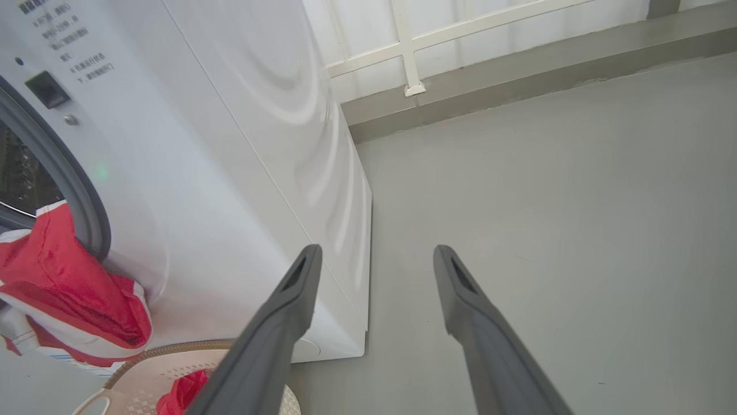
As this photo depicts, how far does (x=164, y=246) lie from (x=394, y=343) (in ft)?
1.22

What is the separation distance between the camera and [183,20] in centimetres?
19.9

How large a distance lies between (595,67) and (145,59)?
1.20 metres

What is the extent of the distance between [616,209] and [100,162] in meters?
0.78

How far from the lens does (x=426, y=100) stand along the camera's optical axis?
3.308ft

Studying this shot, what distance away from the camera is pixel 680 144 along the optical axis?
0.61 m

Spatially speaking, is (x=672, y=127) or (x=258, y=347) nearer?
(x=258, y=347)

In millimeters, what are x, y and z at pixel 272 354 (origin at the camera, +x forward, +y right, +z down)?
(66, -23, 29)

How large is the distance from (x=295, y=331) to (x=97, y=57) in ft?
0.69

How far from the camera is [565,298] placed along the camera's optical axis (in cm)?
45.6

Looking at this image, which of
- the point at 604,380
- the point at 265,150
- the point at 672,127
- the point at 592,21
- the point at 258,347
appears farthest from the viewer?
the point at 592,21

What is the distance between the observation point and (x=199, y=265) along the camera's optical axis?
294 mm

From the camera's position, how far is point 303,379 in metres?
0.48

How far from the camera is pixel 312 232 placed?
0.35m

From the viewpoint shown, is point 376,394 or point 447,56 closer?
point 376,394

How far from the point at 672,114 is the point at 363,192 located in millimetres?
820

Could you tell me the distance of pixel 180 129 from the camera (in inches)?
7.57

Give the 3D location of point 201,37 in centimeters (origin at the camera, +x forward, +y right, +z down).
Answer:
(21.6, -13.2, -15.2)

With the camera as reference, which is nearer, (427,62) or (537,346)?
(537,346)

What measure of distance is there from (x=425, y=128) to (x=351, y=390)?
2.935 ft

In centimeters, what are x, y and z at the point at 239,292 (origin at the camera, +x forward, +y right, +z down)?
(32.9, -15.1, 7.2)

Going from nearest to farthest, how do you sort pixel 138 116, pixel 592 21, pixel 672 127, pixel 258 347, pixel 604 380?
pixel 258 347 < pixel 138 116 < pixel 604 380 < pixel 672 127 < pixel 592 21

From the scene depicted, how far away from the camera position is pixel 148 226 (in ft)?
0.91
